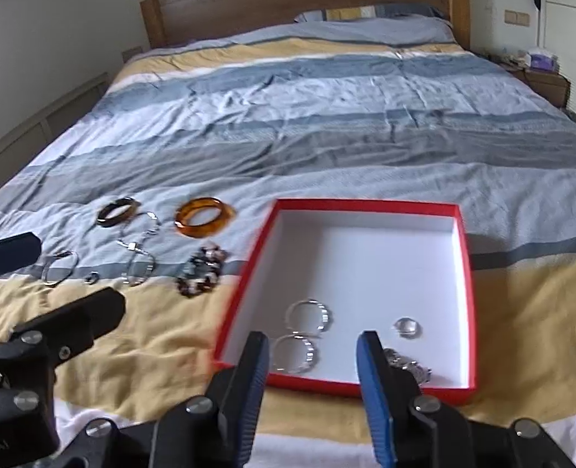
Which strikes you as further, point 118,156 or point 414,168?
point 118,156

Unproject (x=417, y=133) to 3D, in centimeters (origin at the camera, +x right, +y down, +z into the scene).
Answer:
(22.7, -18.0, 55.6)

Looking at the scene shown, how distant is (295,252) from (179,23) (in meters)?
1.92

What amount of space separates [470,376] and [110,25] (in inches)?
97.58

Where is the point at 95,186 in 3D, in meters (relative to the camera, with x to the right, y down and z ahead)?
(-0.394, -0.100, 0.612)

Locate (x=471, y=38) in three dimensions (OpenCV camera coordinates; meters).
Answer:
(1.007, -1.130, 1.490)

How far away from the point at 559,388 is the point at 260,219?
14.80 inches

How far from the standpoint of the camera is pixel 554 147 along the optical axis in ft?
1.52

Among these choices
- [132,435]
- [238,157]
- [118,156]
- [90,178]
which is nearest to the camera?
[132,435]

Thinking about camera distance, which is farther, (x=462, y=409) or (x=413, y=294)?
(x=413, y=294)

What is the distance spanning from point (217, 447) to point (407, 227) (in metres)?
0.33

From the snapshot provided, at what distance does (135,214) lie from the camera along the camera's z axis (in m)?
0.49

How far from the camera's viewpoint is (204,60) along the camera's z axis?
4.516 feet

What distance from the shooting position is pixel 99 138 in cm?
88.5

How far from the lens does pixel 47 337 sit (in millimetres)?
90

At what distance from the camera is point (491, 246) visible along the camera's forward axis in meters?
0.32

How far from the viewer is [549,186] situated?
377 mm

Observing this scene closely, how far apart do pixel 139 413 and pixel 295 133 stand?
0.53m

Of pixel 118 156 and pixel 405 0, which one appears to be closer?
pixel 118 156

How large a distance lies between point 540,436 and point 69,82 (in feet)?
7.71

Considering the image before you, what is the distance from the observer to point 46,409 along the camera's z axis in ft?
0.21

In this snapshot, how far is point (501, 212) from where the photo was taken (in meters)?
0.36

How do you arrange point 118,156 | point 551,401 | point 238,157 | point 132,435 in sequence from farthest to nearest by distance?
point 118,156 → point 238,157 → point 551,401 → point 132,435
